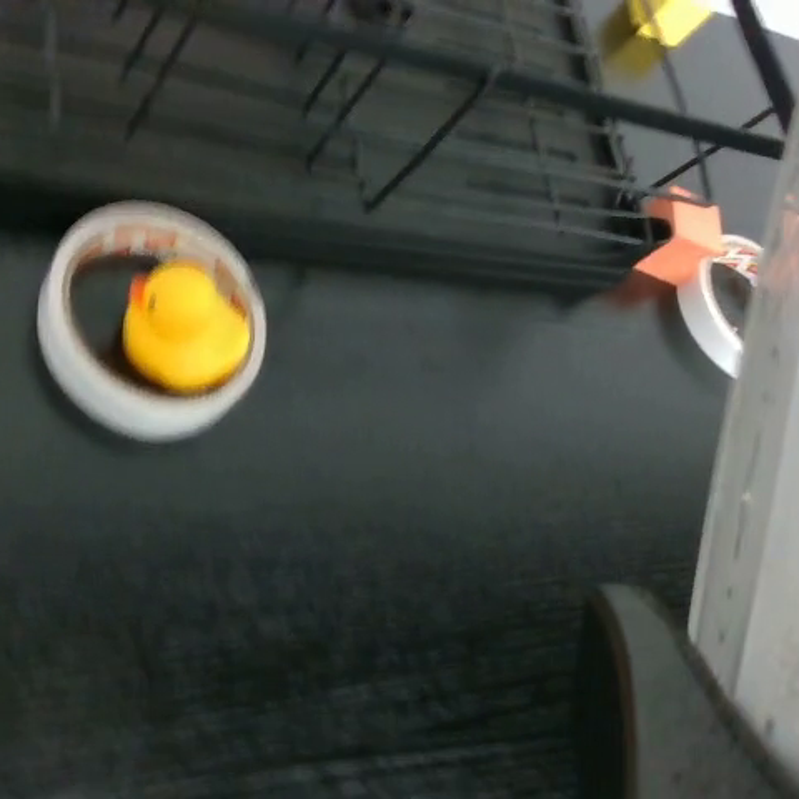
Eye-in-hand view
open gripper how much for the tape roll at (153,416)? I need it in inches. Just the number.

4.0

